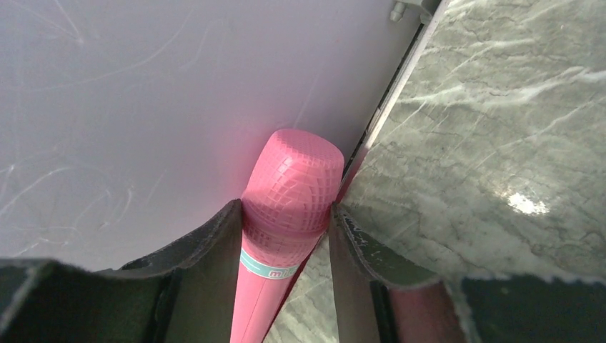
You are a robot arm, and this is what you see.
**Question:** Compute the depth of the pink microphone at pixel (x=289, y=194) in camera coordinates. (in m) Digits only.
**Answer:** 0.128

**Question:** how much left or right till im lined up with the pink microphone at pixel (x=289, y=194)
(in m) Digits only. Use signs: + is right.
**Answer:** 0.001

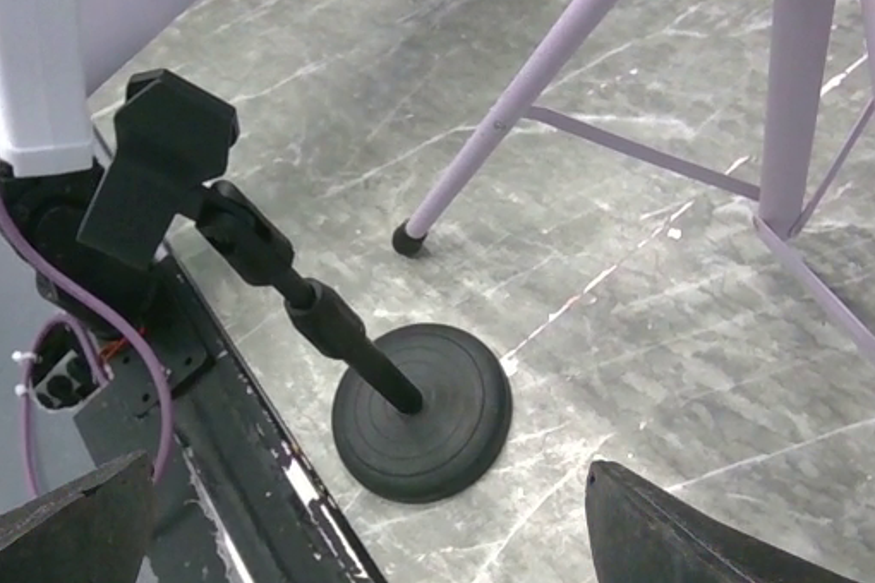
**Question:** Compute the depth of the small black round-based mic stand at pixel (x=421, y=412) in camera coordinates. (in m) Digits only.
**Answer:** 0.432

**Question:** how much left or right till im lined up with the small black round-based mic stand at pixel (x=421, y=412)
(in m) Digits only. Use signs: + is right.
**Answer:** 0.020

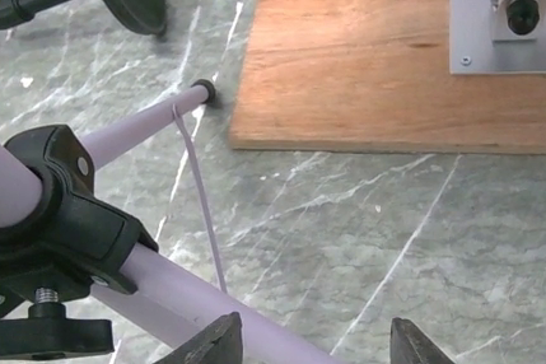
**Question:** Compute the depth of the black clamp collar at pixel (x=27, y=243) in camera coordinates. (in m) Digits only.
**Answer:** 0.151

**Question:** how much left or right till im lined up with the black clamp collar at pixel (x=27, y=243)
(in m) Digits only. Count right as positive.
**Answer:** -0.079

